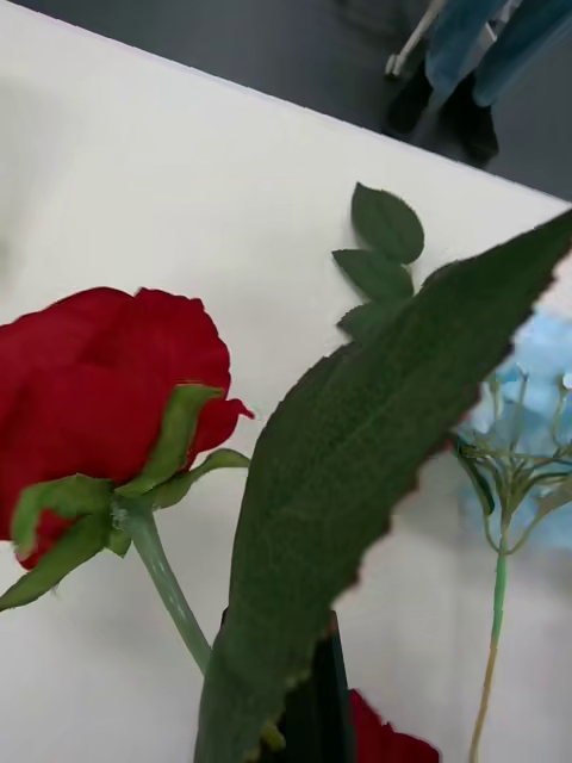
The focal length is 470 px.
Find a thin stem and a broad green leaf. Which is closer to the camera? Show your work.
Thin stem: pixel (493, 639), depth ≈ 25.4 cm
Broad green leaf: pixel (392, 227), depth ≈ 32.5 cm
Compare the depths: 25.4 < 32.5
Closer to the camera: thin stem
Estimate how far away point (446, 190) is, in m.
0.365
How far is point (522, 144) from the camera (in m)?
1.621
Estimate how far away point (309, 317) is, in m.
0.297
